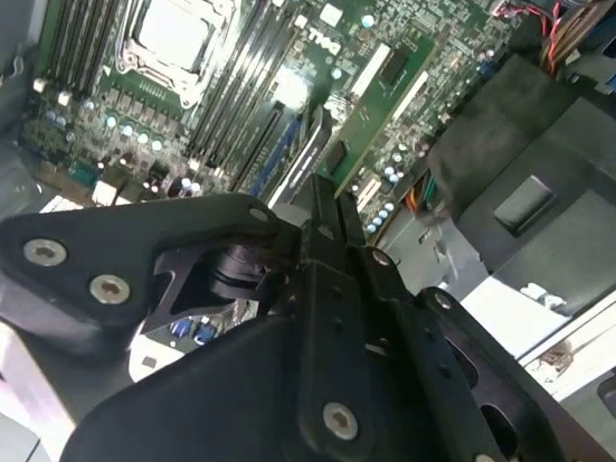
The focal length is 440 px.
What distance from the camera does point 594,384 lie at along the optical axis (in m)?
0.666

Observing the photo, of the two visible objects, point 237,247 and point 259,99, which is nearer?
point 237,247

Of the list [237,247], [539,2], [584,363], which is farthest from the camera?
[584,363]

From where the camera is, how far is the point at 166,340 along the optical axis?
0.312m

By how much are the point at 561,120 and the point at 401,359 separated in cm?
20.6

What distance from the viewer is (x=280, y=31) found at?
326mm

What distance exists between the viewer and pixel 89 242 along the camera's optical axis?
77mm

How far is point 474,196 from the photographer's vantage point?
272mm

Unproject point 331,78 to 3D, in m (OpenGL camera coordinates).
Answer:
(0.018, 0.119, -0.345)

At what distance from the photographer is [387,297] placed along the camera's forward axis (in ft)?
0.358

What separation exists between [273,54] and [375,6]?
0.267 feet

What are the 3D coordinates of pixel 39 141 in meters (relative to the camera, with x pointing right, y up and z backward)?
(-0.239, 0.080, -0.385)

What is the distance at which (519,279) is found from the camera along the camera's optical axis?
26.1 cm

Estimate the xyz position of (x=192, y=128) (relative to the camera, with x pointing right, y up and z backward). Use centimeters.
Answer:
(-9.8, 8.7, -37.2)

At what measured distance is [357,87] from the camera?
0.341m

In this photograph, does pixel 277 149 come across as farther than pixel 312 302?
Yes

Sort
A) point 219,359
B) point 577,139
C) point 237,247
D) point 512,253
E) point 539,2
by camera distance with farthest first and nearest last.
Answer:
point 539,2 > point 512,253 > point 577,139 > point 237,247 > point 219,359

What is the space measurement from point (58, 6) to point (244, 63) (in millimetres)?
143

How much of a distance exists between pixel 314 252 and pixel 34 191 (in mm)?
333

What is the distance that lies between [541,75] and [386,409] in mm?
261

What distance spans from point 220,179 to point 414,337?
33.2cm

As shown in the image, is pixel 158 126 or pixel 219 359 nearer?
pixel 219 359

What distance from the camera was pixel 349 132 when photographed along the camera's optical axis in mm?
168
